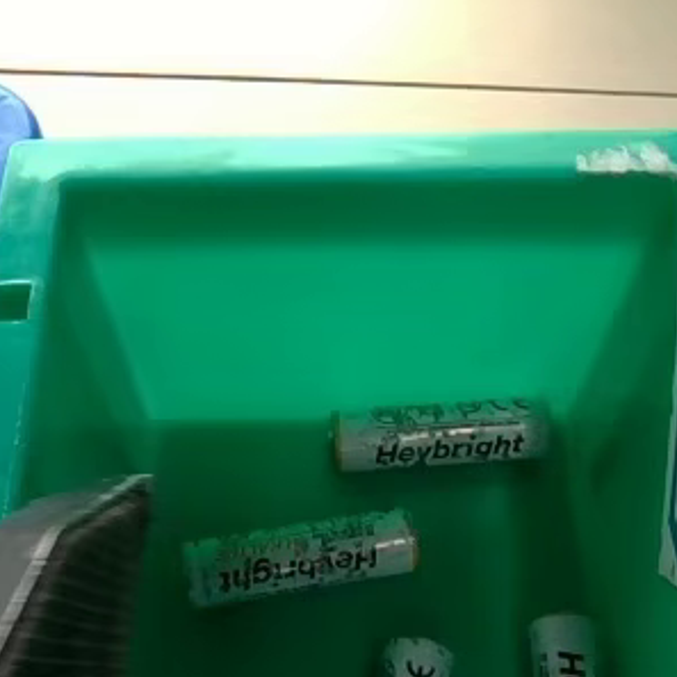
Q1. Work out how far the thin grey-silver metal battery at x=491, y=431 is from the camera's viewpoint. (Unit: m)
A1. 0.205 m

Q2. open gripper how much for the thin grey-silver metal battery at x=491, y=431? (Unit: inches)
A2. 0.5 in

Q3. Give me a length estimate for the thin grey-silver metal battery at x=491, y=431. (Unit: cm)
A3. 4.9 cm

